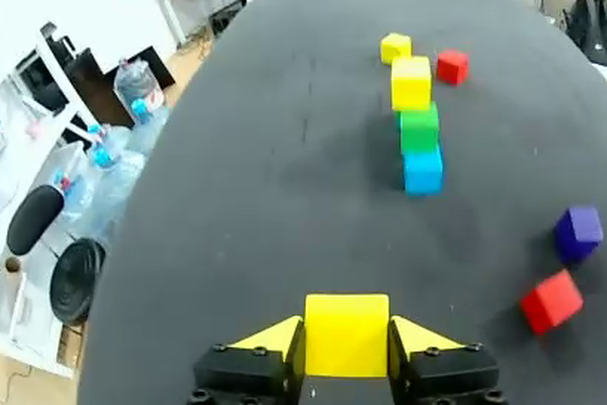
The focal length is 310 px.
Prompt: Spin the picture a full turn in its own plane. Which side of the yellow cube near (346, 325) is the purple cube near (579, 233) on then, left or right?
Response: right

Prompt: To widen the gap between the blue cube near (425, 165) and the purple cube near (579, 233) by nudging only the purple cube near (579, 233), which side of the purple cube near (579, 233) do you touch, right or left, in the camera's view?
Response: left

Prompt: If the arm is centered on the red cube near (554, 300) and needs to be centered on the blue cube near (425, 165), does it move right or left in the camera view?
Response: left

Prompt: Which way, left or right, should the robot turn its wrist to bring the red cube near (554, 300) to the middle of the picture?
Response: right

Prompt: A list sorted from nearest to farthest from the camera puts the yellow cube near (346, 325) before the red cube near (554, 300). Is that order wrong or correct?
Response: correct

Prompt: Applying a synthetic depth-of-field filter focused right near the lens, which would lose more detail, the blue cube near (425, 165) or the red cube near (554, 300)?
Response: the blue cube

